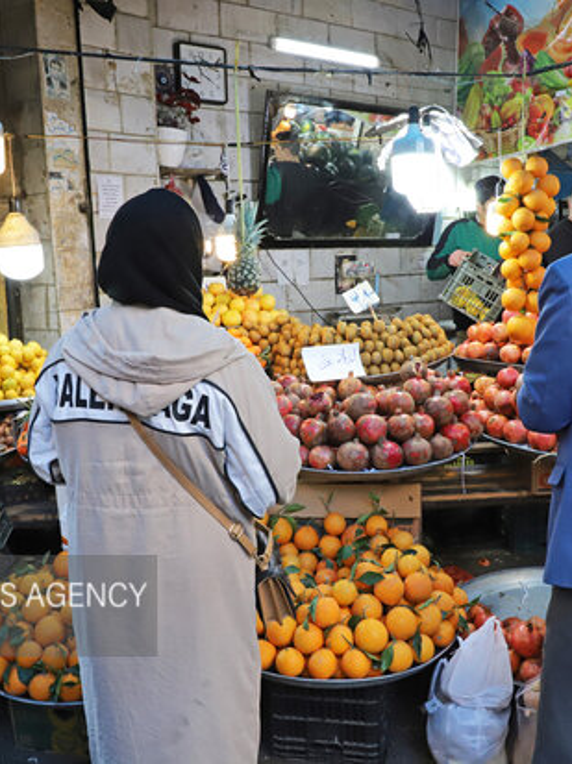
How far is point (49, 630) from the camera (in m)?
2.641
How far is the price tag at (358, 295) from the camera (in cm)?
496.5
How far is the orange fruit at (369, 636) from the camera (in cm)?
252.7
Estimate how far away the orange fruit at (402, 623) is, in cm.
258.4
